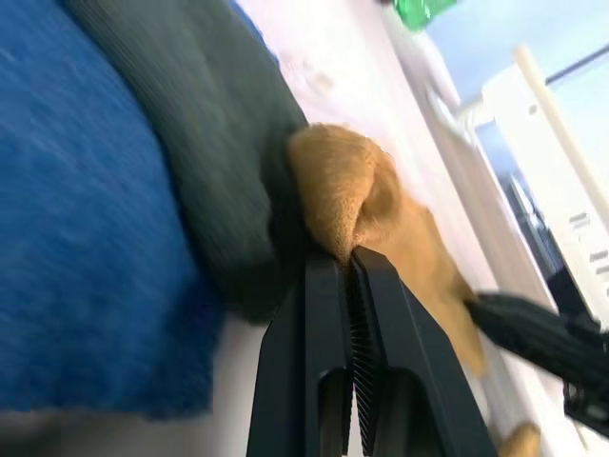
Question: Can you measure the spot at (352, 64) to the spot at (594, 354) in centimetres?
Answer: about 25.5 cm

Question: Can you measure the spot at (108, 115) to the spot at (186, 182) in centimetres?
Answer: about 2.1 cm

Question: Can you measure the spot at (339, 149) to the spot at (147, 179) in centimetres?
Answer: about 4.9 cm

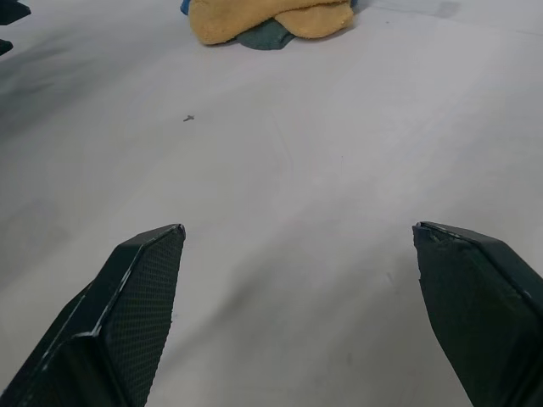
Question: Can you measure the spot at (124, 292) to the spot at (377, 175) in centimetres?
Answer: about 14.1 cm

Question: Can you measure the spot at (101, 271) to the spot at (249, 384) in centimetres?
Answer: about 7.7 cm

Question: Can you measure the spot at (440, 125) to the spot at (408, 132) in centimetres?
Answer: about 1.9 cm

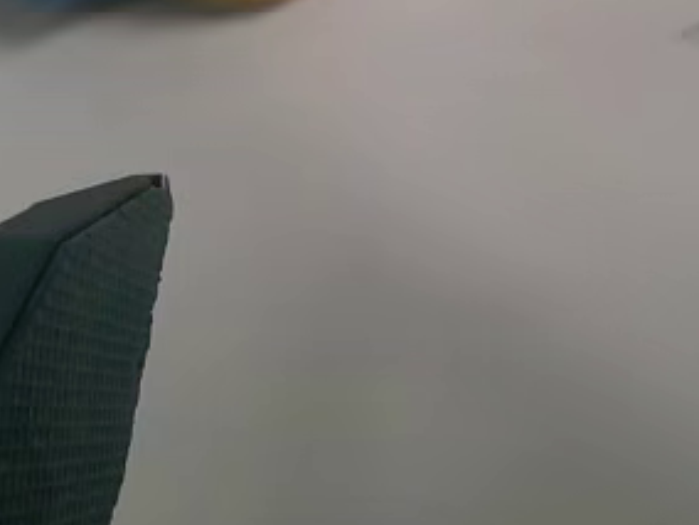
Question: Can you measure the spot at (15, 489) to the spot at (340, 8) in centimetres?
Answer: about 19.3 cm

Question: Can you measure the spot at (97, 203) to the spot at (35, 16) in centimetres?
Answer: about 16.9 cm

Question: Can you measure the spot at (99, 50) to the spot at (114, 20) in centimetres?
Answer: about 1.2 cm

